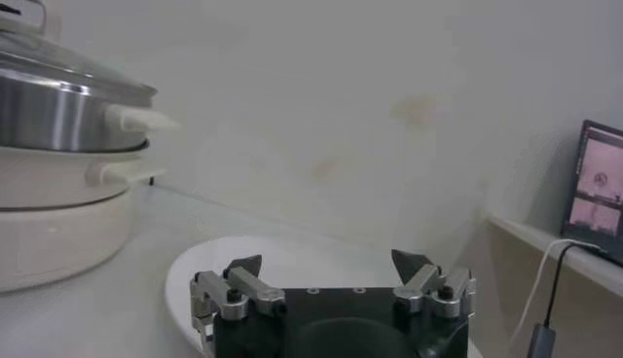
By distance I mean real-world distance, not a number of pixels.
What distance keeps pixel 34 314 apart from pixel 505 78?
0.879 meters

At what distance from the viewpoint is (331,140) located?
2.386ft

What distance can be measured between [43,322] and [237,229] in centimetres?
34.9

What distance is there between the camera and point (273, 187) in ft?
2.433

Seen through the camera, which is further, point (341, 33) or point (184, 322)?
point (341, 33)

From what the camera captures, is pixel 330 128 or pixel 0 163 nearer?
pixel 0 163

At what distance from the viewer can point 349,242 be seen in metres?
0.746

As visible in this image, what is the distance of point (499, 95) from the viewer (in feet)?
2.347

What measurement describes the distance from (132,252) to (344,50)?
0.561m

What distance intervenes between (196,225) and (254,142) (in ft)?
0.764

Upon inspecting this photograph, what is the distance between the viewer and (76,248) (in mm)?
343

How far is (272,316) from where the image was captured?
0.146 m

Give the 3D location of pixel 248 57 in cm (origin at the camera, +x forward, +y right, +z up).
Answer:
(69.6, -14.2, 27.6)

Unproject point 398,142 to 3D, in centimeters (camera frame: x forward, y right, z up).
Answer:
(73.0, 19.2, 9.6)

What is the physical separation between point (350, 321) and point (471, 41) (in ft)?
2.451

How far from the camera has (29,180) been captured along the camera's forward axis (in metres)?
0.285

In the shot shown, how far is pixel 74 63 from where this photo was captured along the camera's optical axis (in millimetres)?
301

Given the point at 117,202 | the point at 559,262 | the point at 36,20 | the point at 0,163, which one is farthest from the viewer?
the point at 36,20

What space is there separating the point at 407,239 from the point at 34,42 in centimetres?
72.7

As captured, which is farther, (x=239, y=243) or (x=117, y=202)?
(x=239, y=243)

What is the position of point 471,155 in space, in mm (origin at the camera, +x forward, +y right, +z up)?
(736, 363, 69)

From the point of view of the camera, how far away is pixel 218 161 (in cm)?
72.9

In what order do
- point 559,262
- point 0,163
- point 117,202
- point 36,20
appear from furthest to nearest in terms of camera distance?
point 36,20
point 559,262
point 117,202
point 0,163
